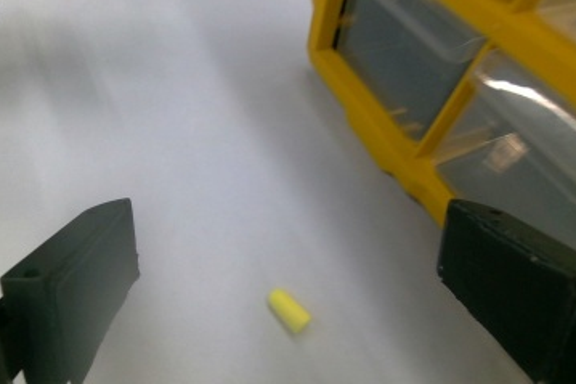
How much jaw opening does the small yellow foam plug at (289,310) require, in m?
0.014 metres.

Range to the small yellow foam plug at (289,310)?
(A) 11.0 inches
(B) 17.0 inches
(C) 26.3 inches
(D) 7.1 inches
D

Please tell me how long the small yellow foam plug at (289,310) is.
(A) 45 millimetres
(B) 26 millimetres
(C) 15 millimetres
B

